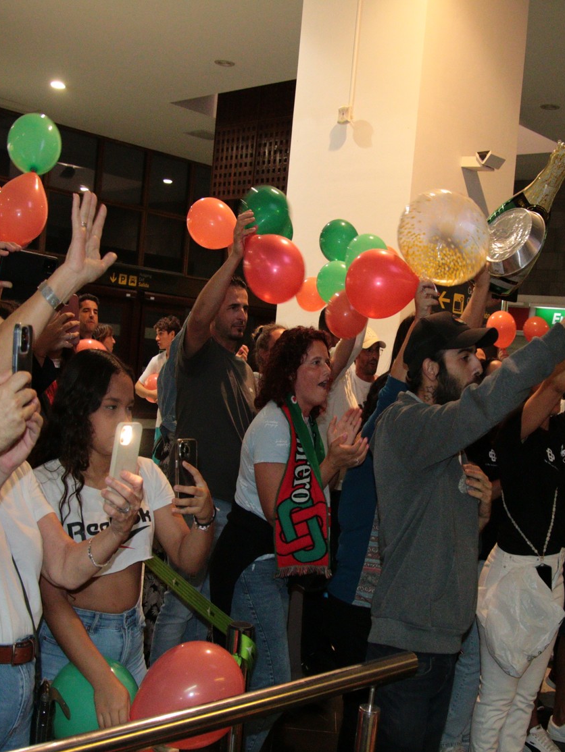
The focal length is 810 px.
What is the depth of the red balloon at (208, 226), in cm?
394.3
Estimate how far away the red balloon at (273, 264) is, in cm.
336.9
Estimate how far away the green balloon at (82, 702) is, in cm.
184.3
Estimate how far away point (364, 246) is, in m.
3.70
